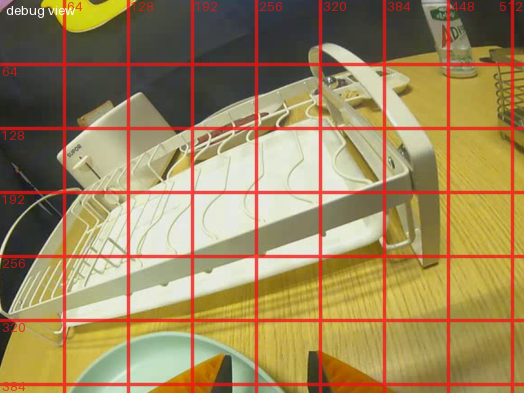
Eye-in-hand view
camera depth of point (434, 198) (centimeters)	12.6
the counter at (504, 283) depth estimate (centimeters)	11.8
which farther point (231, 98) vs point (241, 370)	point (231, 98)
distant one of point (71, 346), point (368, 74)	point (71, 346)
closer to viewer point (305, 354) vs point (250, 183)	point (305, 354)
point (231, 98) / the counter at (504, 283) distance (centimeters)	71.6
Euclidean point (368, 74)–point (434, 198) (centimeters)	8.4
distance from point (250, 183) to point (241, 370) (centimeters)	21.7
